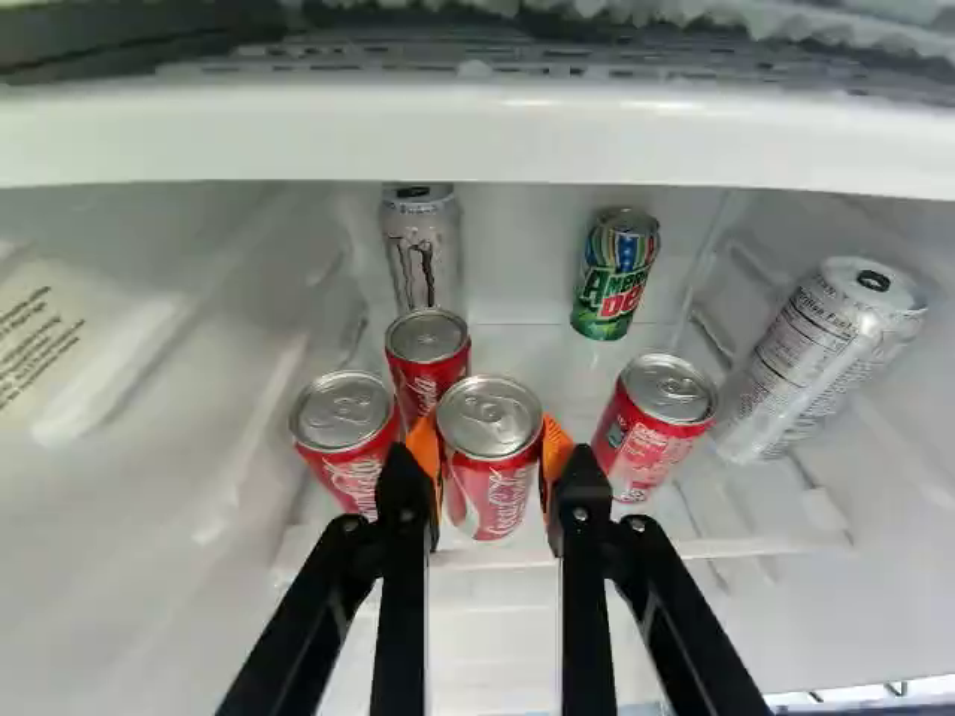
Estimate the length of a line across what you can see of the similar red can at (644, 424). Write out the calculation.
True span ≈ 5.4 cm
Endpoints: (611, 399), (685, 456)
Span in pixels = sqrt((685 - 611)^2 + (456 - 399)^2) = 93 px
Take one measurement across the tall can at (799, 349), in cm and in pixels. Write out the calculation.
True span ≈ 6.2 cm
Endpoints: (773, 323), (846, 396)
Span in pixels = sqrt((846 - 773)^2 + (396 - 323)^2) = 103 px
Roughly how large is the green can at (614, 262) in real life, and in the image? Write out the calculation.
True span ≈ 12.5 cm
Endpoints: (586, 336), (635, 210)
Span in pixels = sqrt((635 - 586)^2 + (336 - 210)^2) = 135 px
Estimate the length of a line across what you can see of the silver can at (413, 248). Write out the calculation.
True span ≈ 5.7 cm
Endpoints: (387, 249), (461, 247)
Span in pixels = sqrt((461 - 387)^2 + (249 - 247)^2) = 74 px
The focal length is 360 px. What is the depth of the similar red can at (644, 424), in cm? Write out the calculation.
Depth = focal length * true span / span in pixels = 360 * 5.4 / 93 = 20.9 cm
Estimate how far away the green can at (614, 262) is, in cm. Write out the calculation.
Depth = focal length * true span / span in pixels = 360 * 12.5 / 135 = 33.3 cm
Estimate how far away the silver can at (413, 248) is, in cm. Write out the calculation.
Depth = focal length * true span / span in pixels = 360 * 5.7 / 74 = 27.7 cm
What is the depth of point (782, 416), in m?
0.239
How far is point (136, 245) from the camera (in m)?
0.135
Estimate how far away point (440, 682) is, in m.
0.477
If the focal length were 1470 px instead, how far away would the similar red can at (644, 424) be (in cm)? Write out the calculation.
Depth = focal length * true span / span in pixels = 1470 * 5.4 / 93 = 85.4 cm
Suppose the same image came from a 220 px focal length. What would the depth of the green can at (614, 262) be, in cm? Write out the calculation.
Depth = focal length * true span / span in pixels = 220 * 12.5 / 135 = 20.4 cm
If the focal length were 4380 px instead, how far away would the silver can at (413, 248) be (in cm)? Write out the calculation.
Depth = focal length * true span / span in pixels = 4380 * 5.7 / 74 = 337.4 cm
